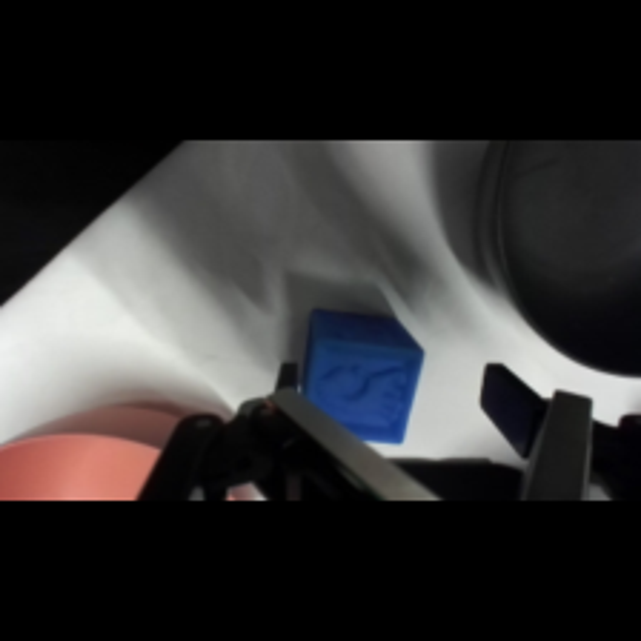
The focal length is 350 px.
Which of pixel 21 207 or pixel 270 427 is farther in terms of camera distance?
pixel 21 207

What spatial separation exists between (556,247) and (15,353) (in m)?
0.32

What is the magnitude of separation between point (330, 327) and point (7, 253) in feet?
0.59

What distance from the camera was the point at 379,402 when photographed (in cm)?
17.0

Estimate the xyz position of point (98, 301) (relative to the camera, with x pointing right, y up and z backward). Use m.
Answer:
(-0.128, 0.013, -0.199)

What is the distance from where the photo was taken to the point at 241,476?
0.311 feet

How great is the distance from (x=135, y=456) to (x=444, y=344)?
211 millimetres

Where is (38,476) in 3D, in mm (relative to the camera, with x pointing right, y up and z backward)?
(-172, -93, -211)

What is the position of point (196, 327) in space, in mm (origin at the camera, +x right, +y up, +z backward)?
(-74, -2, -205)

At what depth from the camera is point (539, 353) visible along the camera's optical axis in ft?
0.71

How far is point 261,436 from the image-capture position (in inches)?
3.99

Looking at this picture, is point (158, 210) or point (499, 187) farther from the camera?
point (158, 210)

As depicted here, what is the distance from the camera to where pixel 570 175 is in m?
0.18

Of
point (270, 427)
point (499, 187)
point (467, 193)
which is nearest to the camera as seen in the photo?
point (270, 427)

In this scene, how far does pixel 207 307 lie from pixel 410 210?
0.417 feet

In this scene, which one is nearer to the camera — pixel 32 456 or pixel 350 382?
pixel 350 382

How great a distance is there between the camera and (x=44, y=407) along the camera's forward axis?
0.710ft

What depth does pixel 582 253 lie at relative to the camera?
0.20m

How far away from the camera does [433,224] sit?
0.19 metres

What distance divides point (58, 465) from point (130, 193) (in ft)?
0.57

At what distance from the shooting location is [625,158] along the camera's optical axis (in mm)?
183

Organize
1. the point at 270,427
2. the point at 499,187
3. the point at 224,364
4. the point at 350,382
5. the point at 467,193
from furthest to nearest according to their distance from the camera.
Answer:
the point at 224,364 > the point at 467,193 > the point at 350,382 > the point at 499,187 > the point at 270,427

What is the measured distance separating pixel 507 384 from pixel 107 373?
217 millimetres
